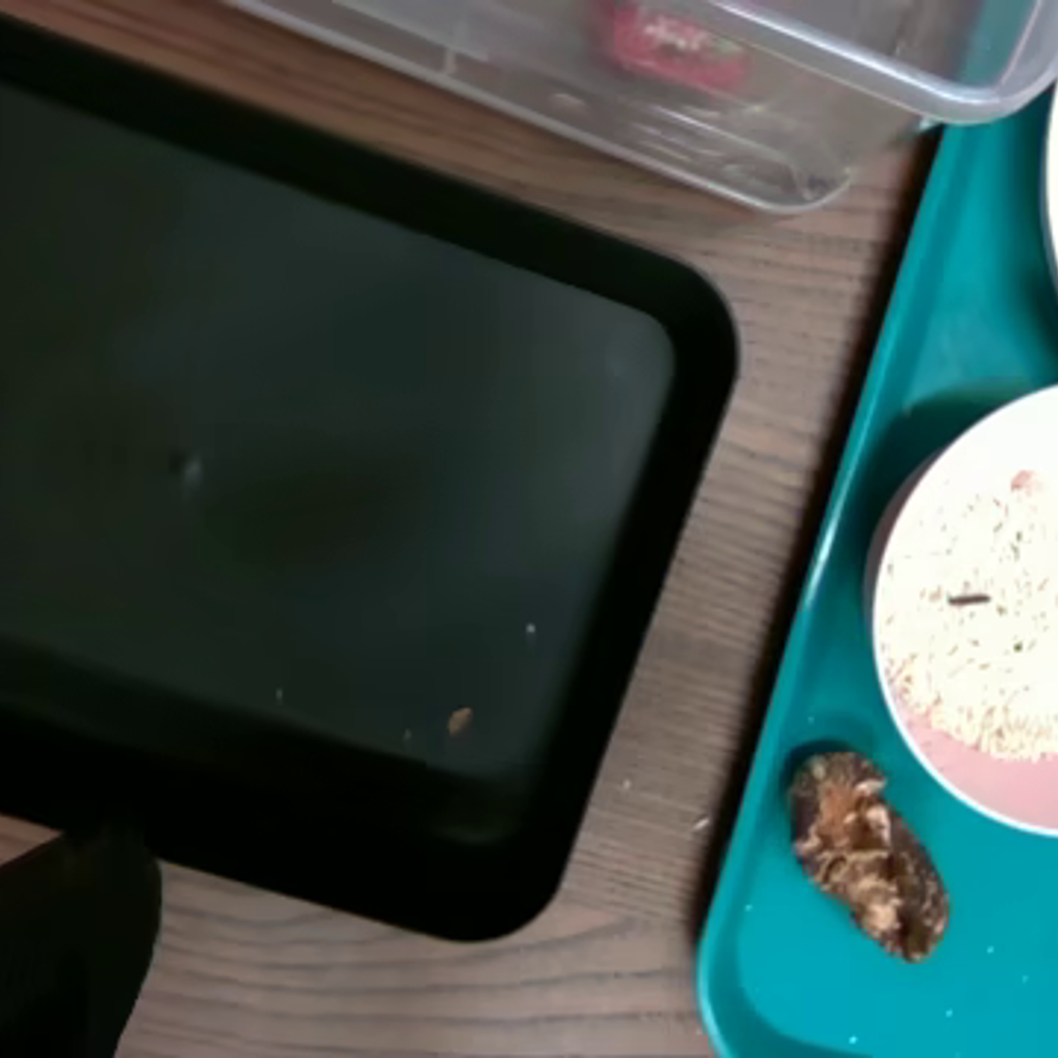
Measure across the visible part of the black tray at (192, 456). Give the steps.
Actual span: about 20.1 cm
Edges: (34, 819), (234, 106)
Apparent span = sqrt((234 - 34)^2 + (819 - 106)^2) = 741 px
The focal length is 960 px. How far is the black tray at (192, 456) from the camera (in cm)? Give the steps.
Depth = focal length * actual span / apparent span = 960 * 20.1 / 741 = 26.0 cm
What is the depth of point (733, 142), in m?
0.262
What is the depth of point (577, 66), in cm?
25.2
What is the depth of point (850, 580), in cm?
28.4
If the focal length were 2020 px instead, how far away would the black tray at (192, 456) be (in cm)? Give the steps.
Depth = focal length * actual span / apparent span = 2020 * 20.1 / 741 = 54.8 cm
